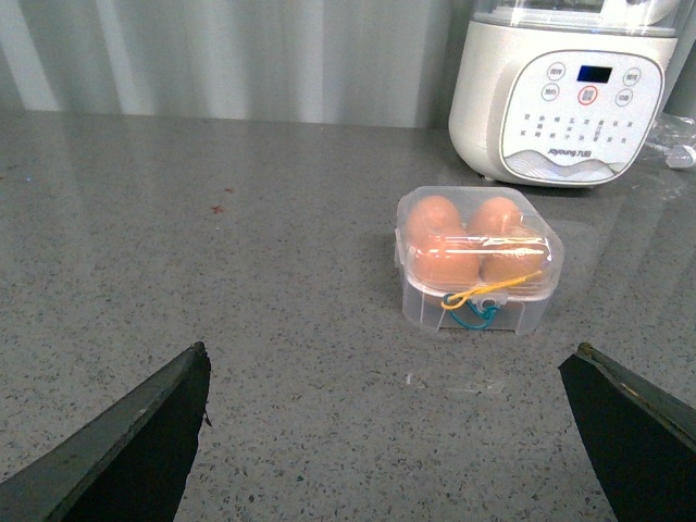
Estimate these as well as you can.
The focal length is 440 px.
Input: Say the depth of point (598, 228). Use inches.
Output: 17.3 inches
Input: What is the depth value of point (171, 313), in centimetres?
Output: 29.1 centimetres
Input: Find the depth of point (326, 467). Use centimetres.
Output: 19.9 centimetres
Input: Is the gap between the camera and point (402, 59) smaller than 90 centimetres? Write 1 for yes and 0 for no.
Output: 1
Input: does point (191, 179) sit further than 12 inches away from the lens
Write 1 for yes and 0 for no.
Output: 1
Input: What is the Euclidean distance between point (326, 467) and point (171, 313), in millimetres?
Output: 155 millimetres
